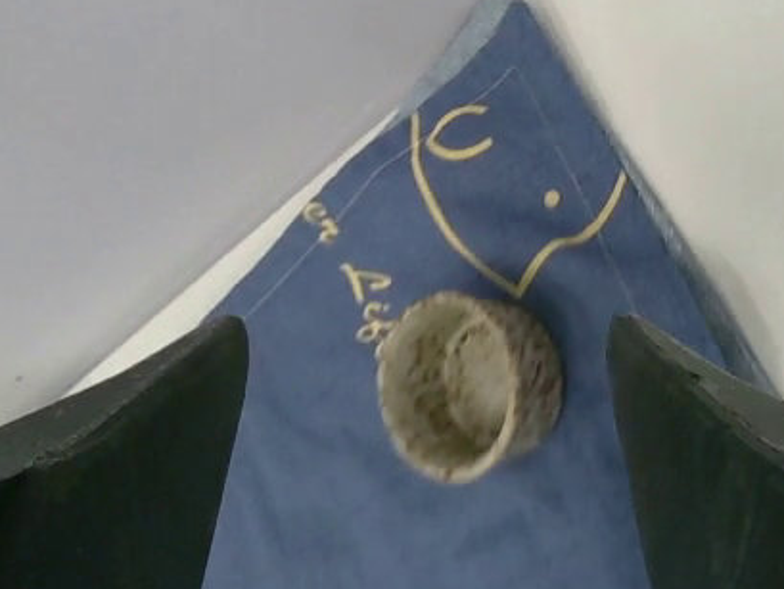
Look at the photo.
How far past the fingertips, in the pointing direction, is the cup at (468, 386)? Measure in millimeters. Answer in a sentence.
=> To be level with the cup at (468, 386), the gripper must still advance 74 millimeters.
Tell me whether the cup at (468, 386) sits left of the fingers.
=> no
